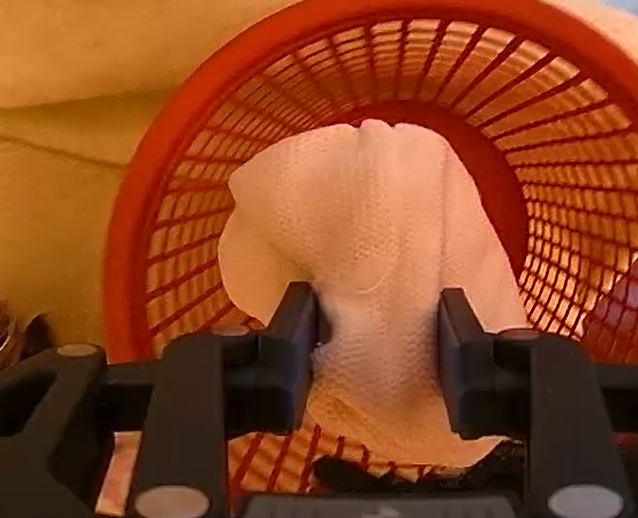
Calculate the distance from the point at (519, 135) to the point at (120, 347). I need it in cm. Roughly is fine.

23 cm

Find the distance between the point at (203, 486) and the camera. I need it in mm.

73 mm

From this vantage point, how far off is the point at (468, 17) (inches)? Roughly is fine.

9 in

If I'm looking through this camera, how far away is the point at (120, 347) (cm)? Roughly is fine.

24 cm

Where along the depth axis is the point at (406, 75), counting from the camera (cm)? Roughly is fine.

32 cm

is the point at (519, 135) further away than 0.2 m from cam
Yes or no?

Yes

